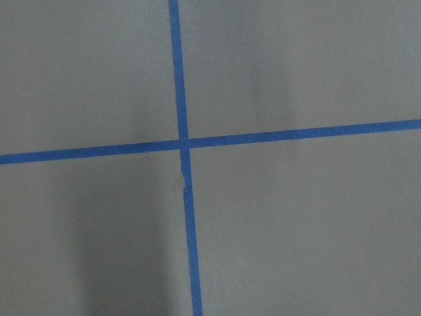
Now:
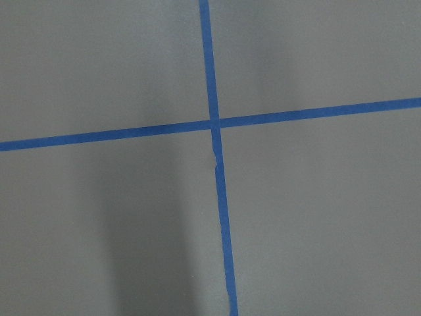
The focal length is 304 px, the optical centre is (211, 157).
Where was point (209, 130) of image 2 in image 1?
[178, 150]
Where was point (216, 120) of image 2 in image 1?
[185, 140]
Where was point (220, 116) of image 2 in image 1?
[189, 136]
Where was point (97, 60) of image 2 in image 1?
[63, 76]
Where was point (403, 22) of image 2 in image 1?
[372, 47]
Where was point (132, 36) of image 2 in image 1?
[100, 52]
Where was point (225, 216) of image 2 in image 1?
[193, 239]
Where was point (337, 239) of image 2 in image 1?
[307, 264]
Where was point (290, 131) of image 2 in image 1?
[260, 153]
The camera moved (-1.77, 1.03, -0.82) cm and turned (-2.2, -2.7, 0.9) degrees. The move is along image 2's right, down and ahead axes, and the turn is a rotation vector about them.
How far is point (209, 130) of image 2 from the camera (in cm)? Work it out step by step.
Match in image 1: (178, 150)
Lens distortion: small
Without the rotation = (178, 150) rotated by (2.2, 2.7, -0.9) degrees = (192, 139)
Disparity in x = 192 - 209 = -17 px
Pixels from centre = 192 - 211 = -19 px
Depth = (focal length × move right - pixels from centre × move ahead) / disparity = (304 × (-1.77) - (-19) × (-0.82)) / (-17) = (-538.08 - 15.58) / (-17) = -553.66 / (-17) = 32.6 cm
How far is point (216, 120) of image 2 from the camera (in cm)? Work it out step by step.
Match in image 1: (185, 140)
Lens distortion: small
Without the rotation = (185, 140) rotated by (2.2, 2.7, -0.9) degrees = (199, 129)
Disparity in x = 199 - 216 = -17 px
Pixels from centre = 199 - 211 = -12 px
Depth = (focal length × move right - pixels from centre × move ahead) / disparity = (304 × (-1.77) - (-12) × (-0.82)) / (-17) = (-538.08 - 9.84) / (-17) = -547.92 / (-17) = 32.2 cm
